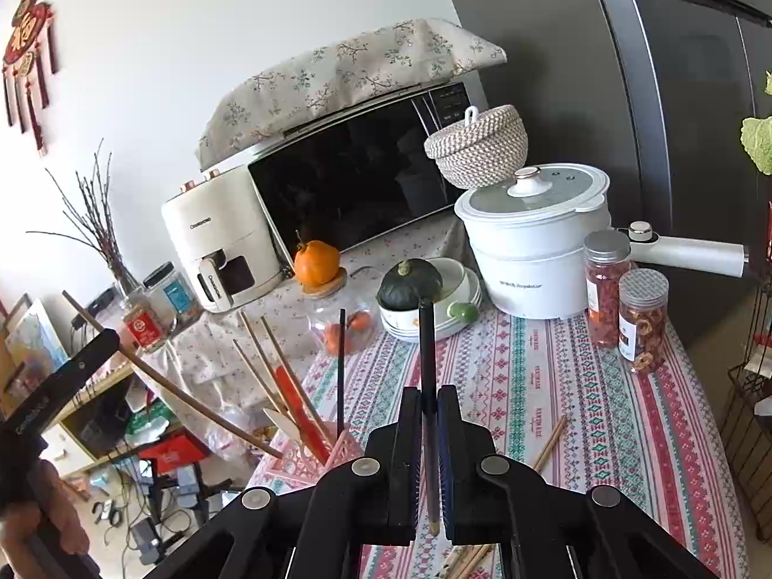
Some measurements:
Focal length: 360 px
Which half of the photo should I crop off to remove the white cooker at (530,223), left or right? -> right
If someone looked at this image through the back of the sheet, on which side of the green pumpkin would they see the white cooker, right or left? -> left
